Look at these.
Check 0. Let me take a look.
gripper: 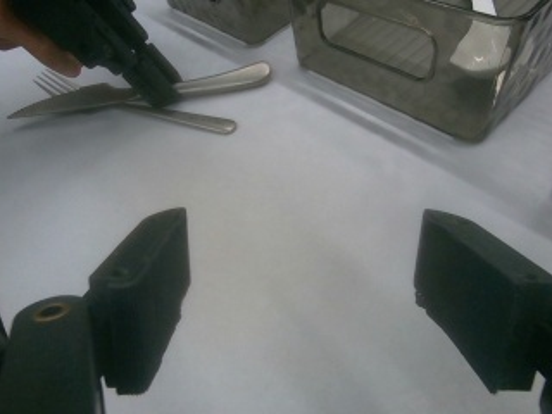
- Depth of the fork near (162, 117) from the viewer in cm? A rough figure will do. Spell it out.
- twenty-nine centimetres
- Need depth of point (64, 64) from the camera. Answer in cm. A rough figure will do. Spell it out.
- twenty-four centimetres
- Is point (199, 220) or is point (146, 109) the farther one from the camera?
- point (146, 109)
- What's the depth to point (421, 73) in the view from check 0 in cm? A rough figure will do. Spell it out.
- twenty-one centimetres
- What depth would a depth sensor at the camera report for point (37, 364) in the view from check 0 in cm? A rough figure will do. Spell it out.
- five centimetres
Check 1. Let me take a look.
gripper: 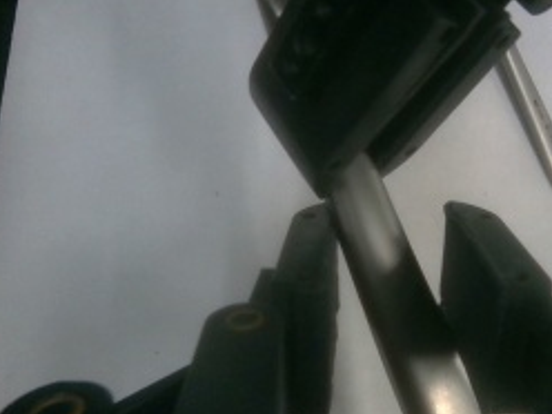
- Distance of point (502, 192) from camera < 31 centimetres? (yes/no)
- yes
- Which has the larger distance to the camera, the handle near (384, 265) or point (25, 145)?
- point (25, 145)
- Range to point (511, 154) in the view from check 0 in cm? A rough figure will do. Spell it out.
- twenty-one centimetres
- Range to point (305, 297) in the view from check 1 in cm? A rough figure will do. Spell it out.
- seven centimetres
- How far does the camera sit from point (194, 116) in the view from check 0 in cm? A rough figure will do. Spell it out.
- twenty-eight centimetres
